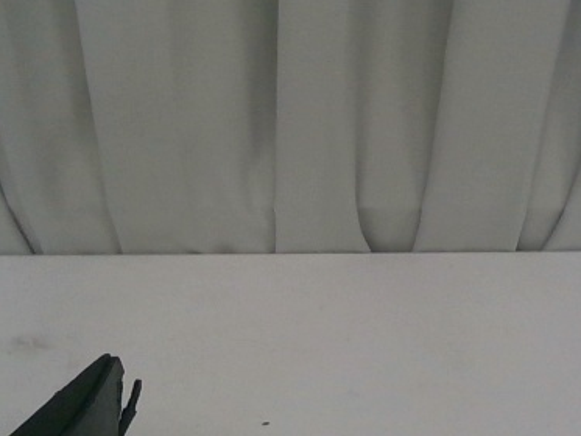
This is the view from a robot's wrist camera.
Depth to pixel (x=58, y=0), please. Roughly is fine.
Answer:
It's roughly 44 centimeters from the lens.
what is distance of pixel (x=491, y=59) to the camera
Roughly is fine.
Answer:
Close to 44 centimeters.
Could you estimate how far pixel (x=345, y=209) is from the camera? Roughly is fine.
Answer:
Its depth is about 53 centimeters.
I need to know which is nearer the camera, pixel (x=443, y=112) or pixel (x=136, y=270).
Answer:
Pixel (x=443, y=112) is closer to the camera.
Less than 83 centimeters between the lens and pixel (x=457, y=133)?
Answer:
Yep.
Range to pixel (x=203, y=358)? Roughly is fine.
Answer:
Looks like 47 centimeters.
